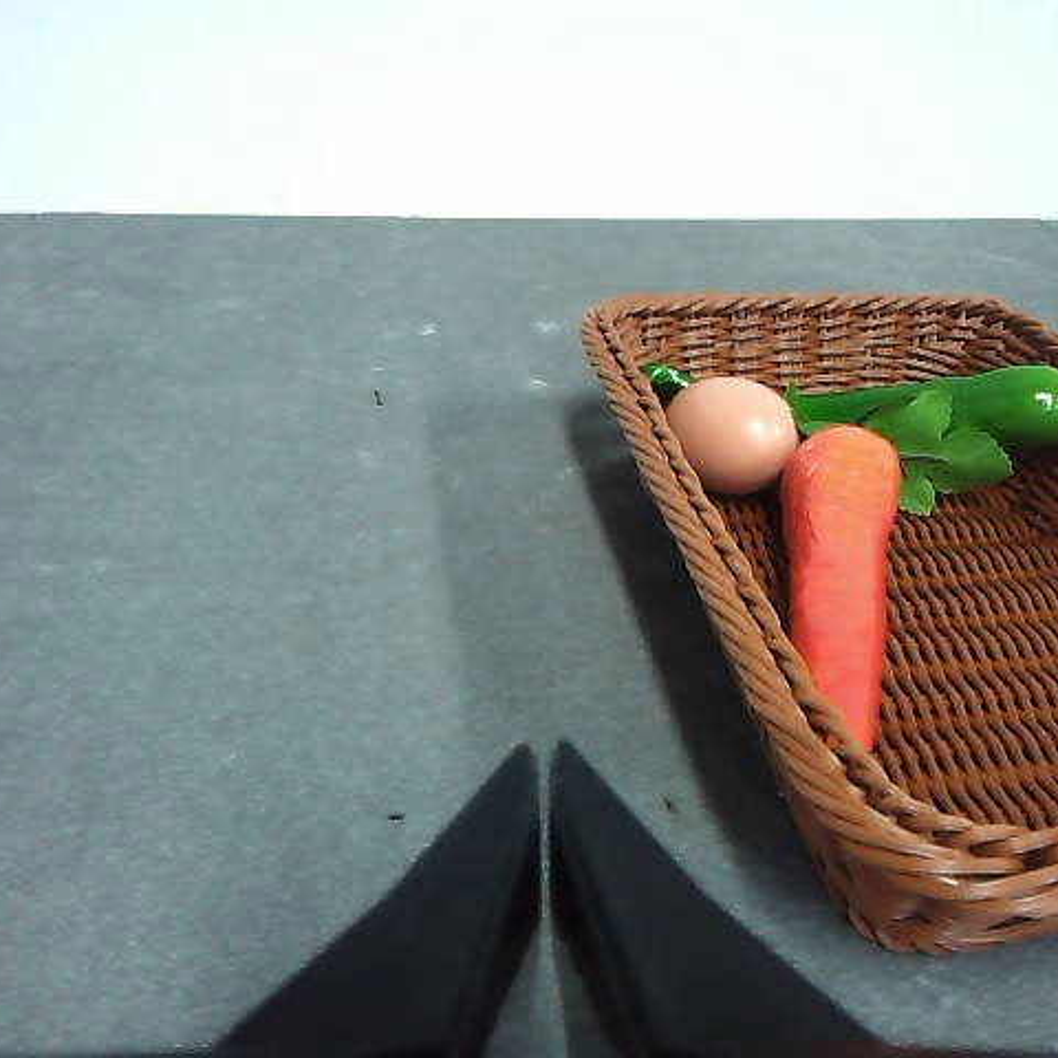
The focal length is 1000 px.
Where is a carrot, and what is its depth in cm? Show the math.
Position in the image: (840, 486)
Edge pixels: (790, 580), (884, 589)
Size in pixels = sqrt((884 - 790)**2 + (589 - 580)**2) = 94 px
Actual size ~ 2.8 cm
Distance from the camera = focal length * actual size / size in pixels = 1000 * 2.8 / 94 = 29.8 cm
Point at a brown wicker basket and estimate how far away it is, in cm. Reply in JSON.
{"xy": [1045, 787], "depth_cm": 26.7}
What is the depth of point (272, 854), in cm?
24.9
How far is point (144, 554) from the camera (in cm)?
35.1
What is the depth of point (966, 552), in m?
0.362
